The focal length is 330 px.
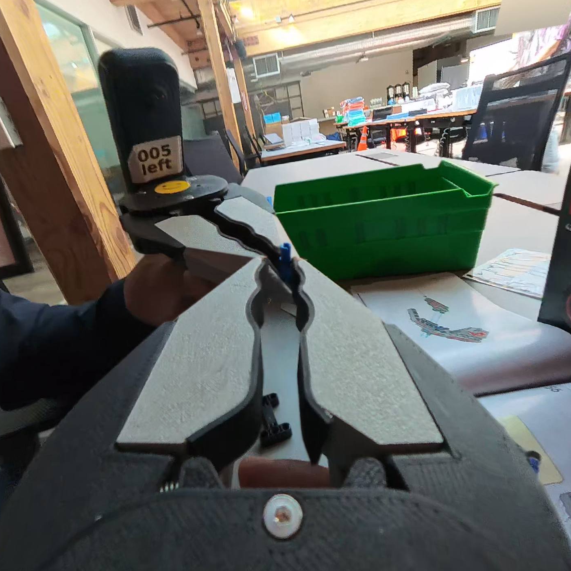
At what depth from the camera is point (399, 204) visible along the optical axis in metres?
0.369

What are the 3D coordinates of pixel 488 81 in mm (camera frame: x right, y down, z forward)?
(938, -948, 1559)

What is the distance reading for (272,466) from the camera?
15.0cm

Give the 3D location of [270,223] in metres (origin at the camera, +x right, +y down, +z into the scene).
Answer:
(-0.009, -0.036, 0.188)

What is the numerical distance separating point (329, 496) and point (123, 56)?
0.762 ft

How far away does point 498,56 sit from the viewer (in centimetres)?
433.0

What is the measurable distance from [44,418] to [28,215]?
0.687 meters

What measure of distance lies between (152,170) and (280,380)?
7.68 inches

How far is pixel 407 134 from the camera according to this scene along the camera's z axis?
460.7 centimetres

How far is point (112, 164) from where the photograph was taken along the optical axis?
153.28 inches

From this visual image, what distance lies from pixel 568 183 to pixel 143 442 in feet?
0.961

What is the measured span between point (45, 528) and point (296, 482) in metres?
0.114

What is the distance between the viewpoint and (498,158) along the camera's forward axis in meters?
1.467

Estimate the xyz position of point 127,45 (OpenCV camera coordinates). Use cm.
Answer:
(-214.7, -322.1, 443.0)

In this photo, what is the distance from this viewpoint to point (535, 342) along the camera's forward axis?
9.56 inches

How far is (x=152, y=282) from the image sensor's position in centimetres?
24.6

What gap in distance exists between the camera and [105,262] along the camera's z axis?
0.921m
